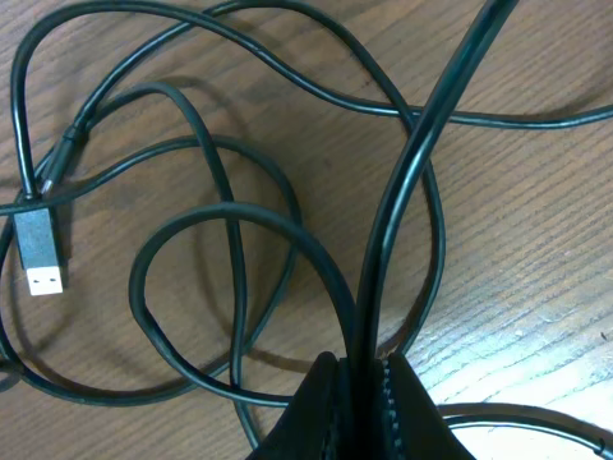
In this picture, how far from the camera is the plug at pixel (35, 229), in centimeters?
18 centimeters
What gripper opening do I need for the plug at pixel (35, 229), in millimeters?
16 millimeters
